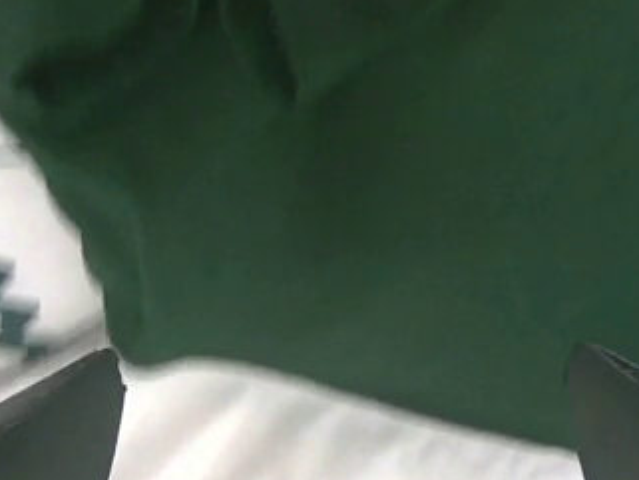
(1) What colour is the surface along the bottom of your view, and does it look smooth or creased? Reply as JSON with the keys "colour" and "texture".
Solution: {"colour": "white", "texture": "creased"}
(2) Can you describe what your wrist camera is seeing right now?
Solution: A large piece of dark green fabric fills most of my view, with white, wrinkled material below it and the dark tips of my gripper at the lower corners.
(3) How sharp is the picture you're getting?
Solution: It is fairly blurry, with soft edges and little fine detail.
(4) What's the sideways correction so the jaws line up with the point at column 407, row 184?
Solution: 1.9 cm right
